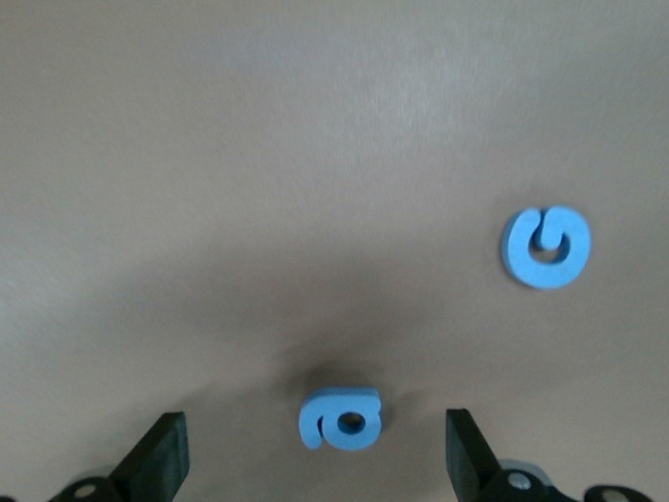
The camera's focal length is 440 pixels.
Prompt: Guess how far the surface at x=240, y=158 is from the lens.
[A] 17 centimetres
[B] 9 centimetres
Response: [A] 17 centimetres

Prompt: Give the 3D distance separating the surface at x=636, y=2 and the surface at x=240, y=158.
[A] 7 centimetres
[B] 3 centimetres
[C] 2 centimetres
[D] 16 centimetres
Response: [D] 16 centimetres

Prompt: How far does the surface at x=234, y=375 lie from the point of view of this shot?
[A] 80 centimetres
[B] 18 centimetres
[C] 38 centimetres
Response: [B] 18 centimetres

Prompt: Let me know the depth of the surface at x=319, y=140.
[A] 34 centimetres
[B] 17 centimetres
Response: [B] 17 centimetres

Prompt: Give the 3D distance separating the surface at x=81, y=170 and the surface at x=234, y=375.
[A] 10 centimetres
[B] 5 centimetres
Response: [A] 10 centimetres

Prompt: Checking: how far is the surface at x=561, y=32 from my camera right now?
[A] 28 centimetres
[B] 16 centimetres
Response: [B] 16 centimetres

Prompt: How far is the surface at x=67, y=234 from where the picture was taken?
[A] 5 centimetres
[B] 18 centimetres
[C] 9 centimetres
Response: [B] 18 centimetres

